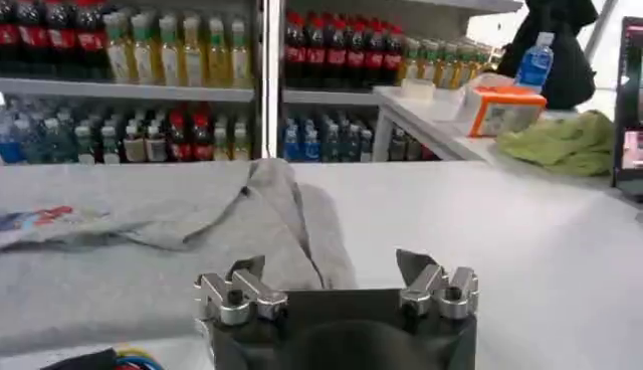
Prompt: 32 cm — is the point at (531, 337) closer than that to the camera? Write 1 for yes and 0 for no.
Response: 1

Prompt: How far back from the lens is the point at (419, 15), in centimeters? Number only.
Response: 146.9

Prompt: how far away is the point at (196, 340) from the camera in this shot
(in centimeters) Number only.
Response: 21.8

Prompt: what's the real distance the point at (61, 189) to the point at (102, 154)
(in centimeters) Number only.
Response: 92.6

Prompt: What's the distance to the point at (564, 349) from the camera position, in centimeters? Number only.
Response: 24.3

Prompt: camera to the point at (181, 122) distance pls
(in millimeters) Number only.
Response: 1139

